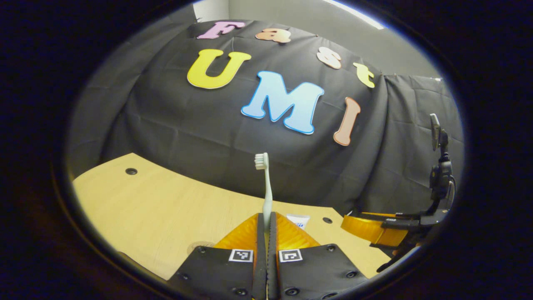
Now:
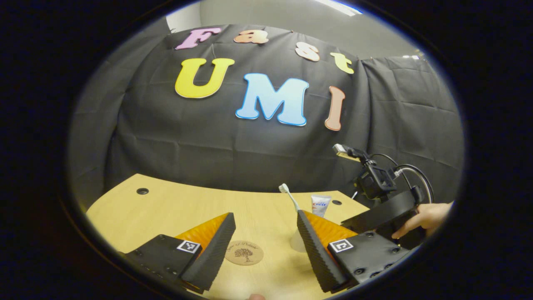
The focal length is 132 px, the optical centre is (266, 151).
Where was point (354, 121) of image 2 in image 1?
[364, 139]
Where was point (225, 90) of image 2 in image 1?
[236, 84]
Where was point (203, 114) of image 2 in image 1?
[208, 106]
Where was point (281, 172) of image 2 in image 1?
[276, 179]
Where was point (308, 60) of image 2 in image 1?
[328, 67]
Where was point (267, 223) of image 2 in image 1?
hidden
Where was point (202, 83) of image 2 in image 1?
[214, 75]
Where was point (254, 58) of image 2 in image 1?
[272, 56]
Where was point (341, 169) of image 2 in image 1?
[340, 186]
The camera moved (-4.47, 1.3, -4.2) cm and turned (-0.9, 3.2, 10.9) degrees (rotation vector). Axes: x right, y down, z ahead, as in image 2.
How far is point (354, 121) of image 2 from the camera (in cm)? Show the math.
Same point in image 1: (364, 139)
Lens distortion: too large to triangulate
Depth by eye ≈ 85.5 cm
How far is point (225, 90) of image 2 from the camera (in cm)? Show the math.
Same point in image 1: (236, 84)
Lens distortion: too large to triangulate
Depth by eye ≈ 65.2 cm
